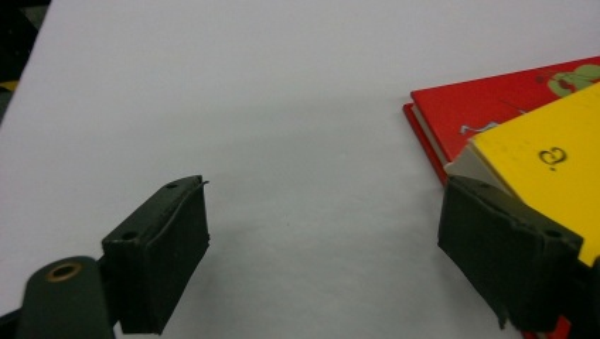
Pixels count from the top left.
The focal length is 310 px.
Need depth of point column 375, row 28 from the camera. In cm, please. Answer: 16.8 cm
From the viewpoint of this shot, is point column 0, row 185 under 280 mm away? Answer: yes
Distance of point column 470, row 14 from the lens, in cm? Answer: 17.4 cm
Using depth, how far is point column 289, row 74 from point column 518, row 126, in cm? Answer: 9.8 cm
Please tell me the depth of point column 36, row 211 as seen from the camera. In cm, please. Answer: 11.6 cm
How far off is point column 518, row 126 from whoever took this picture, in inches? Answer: 3.8 in
